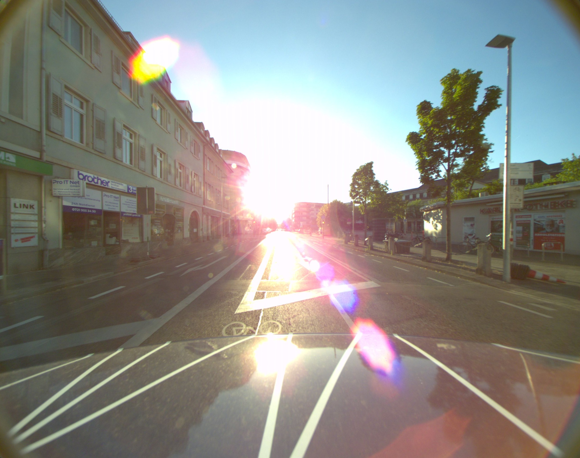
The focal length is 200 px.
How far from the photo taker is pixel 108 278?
270 inches

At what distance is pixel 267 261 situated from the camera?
1053cm

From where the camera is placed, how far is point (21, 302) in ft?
14.9

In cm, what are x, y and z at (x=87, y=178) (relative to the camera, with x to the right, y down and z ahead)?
(-872, -225, 872)

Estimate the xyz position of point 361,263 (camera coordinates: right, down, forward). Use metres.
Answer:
(3.46, 1.55, 9.95)

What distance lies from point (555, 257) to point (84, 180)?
22.5 m

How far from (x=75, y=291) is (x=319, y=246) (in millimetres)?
15868

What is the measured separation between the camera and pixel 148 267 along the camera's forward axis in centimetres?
889

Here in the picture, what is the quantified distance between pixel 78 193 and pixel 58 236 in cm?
192

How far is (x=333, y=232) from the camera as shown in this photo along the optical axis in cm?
4129

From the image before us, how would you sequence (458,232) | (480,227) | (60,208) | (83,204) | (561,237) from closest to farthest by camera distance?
(60,208) → (83,204) → (561,237) → (480,227) → (458,232)

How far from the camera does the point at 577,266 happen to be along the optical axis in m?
8.13

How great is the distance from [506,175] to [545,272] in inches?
168

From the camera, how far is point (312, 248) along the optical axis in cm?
1619

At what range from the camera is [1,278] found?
4.53 m

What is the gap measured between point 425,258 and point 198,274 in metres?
9.68

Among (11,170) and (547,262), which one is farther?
(547,262)

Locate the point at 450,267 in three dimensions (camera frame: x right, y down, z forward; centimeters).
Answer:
(643, 148, 821)

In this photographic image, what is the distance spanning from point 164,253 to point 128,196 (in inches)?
155

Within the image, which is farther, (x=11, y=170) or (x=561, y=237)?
(x=561, y=237)

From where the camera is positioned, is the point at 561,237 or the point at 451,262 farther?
the point at 561,237

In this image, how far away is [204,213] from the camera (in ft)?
72.3

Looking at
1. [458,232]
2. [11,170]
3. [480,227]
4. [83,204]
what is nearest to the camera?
[11,170]
